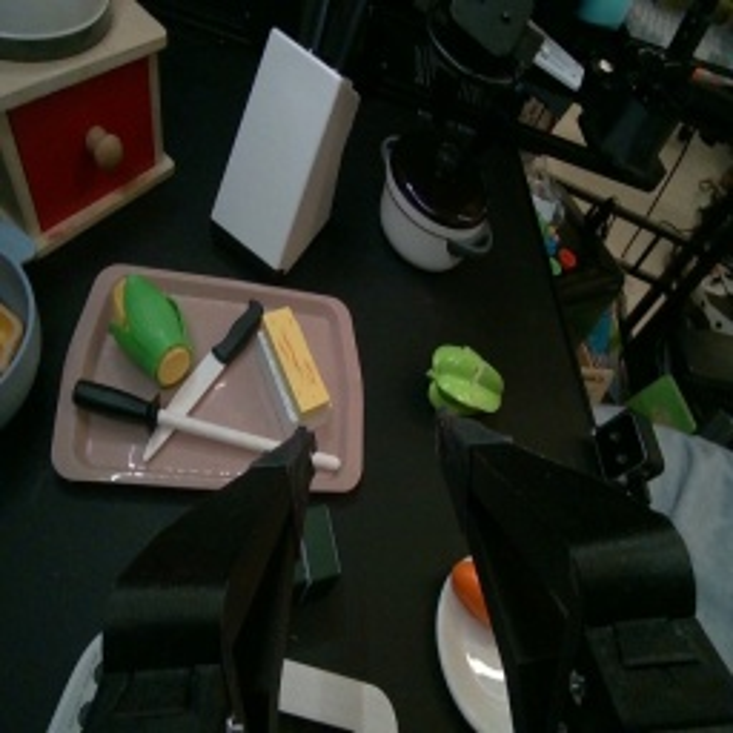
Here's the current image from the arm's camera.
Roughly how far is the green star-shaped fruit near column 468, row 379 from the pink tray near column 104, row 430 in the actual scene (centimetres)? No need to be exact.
My estimate is 30 cm.
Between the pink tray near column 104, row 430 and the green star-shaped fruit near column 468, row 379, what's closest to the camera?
It looks like the pink tray is nearer.
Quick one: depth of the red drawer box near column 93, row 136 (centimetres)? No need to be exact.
About 38 cm from the camera.
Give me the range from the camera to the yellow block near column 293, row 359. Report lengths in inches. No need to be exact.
About 15 in.
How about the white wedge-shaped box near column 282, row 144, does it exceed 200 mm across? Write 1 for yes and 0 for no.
0
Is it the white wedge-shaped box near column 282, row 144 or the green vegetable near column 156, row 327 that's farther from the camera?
The white wedge-shaped box is further.
